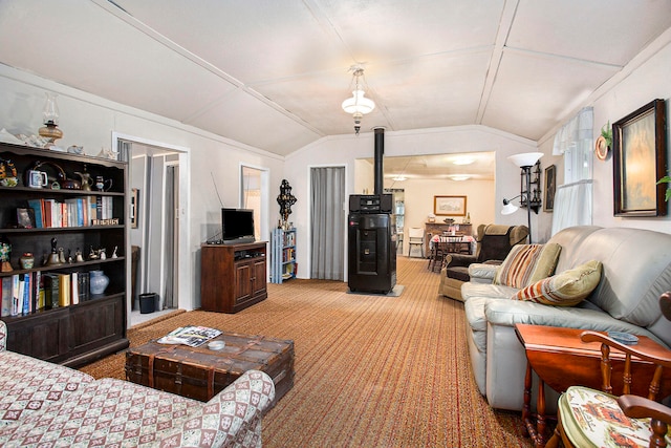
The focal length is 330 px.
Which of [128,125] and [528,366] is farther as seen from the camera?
[128,125]

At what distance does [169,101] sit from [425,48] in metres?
2.64

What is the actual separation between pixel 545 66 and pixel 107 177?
4.05m

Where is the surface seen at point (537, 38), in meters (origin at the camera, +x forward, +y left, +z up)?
(2.48, -1.53, 1.41)

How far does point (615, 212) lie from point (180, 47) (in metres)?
3.77

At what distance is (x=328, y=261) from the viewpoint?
6.30 meters

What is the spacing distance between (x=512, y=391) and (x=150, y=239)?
4399 millimetres

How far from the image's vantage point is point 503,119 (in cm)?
450

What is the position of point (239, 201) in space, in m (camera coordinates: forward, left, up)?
(5.12, 1.50, 0.34)

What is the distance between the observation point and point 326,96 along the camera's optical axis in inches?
159

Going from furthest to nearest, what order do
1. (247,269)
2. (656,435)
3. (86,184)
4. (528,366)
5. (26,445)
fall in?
(247,269)
(86,184)
(528,366)
(26,445)
(656,435)

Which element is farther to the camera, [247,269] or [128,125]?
[247,269]

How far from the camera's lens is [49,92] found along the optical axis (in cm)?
267

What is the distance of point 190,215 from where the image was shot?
4.18 meters

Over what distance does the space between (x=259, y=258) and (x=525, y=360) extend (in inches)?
138

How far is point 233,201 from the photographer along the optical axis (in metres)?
4.98

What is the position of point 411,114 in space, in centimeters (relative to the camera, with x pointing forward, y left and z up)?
(473, -110, 157)

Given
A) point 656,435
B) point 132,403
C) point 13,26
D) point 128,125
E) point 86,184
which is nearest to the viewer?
point 656,435

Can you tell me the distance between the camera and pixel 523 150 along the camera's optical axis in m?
5.02

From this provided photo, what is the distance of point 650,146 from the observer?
2.14 metres

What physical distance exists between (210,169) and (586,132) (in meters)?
4.33

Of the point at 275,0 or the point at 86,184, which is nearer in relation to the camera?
the point at 275,0

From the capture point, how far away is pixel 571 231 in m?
2.90
